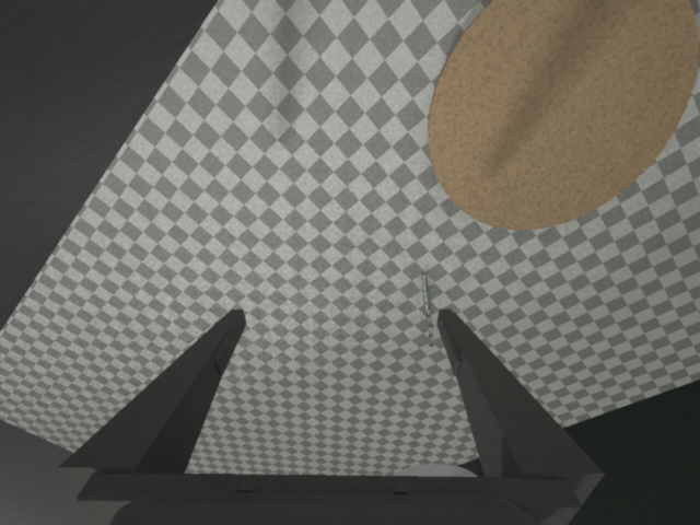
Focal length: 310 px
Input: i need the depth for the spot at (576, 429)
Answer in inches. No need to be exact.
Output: 9in
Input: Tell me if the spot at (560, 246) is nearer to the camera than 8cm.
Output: No
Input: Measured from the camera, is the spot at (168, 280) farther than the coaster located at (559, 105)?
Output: Yes
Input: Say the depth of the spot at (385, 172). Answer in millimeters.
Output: 147mm
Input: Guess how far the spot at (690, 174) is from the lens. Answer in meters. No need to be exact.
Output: 0.14m
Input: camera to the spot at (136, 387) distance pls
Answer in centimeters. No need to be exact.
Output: 24cm
